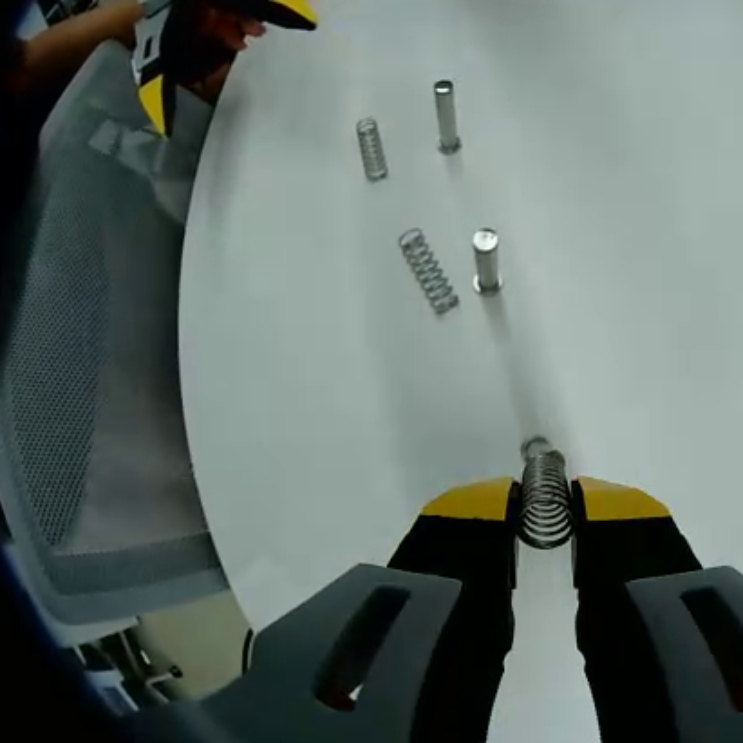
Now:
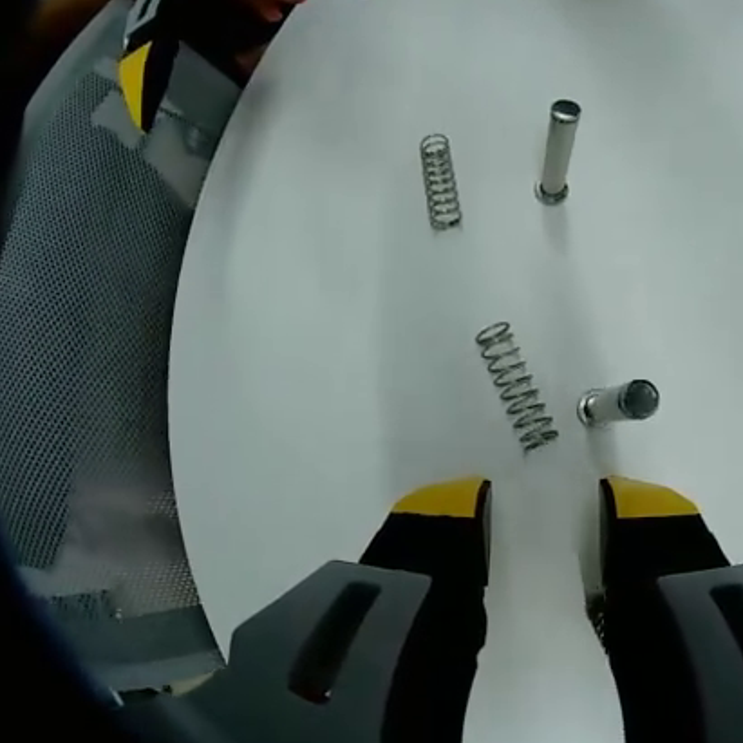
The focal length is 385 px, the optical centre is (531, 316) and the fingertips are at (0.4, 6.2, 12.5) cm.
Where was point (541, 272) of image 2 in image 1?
[446, 200]
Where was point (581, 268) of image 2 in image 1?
[473, 193]
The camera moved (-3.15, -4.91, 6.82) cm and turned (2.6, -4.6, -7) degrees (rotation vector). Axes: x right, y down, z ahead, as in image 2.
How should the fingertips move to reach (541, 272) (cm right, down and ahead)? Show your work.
In image 1: (446, 200)
Lens distortion: too large to triangulate
Depth by eye ≈ 17.1 cm
Right of the camera = (x − centre x) × depth ÷ focal length = (541 − 531) × 17.1 ÷ 385 = 0.4 cm
Down from the camera = (y − centre y) × depth ÷ focal length = (272 − 316) × 17.1 ÷ 385 = -2.0 cm
From the fingertips = (right, down, depth) − fingertips = (0.4, -2.0, 17.1) − (0.4, 6.2, 12.5) = (0.0, -8.2, 4.6) cm
Would closing now pinch that exact spot? no
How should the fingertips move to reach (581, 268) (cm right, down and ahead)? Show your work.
In image 1: (473, 193)
Lens distortion: small
Without the rotation = (473, 193) rotated by (-2.6, 4.6, 7) degrees = (519, 209)
Parallax in x = 519 − 581 = -62 px
Pixels from centre = 519 − 531 = -12 px
Depth = (focal length × move right − pixels from centre × move ahead) ÷ parallax = (385 × (-3.15) − (-12) × 6.82) ÷ (-62) = (-1212.75 − (-81.84)) ÷ (-62) = -1130.91 ÷ (-62) = 18.2 cm
Right of the camera = (x − centre x) × depth ÷ focal length = (581 − 531) × 18.2 ÷ 385 = 2.4 cm
Down from the camera = (y − centre y) × depth ÷ focal length = (268 − 316) × 18.2 ÷ 385 = -2.3 cm
From the fingertips = (right, down, depth) − fingertips = (2.4, -2.3, 18.2) − (0.4, 6.2, 12.5) = (2.0, -8.5, 5.7) cm
Would closing now pinch that exact spot? no
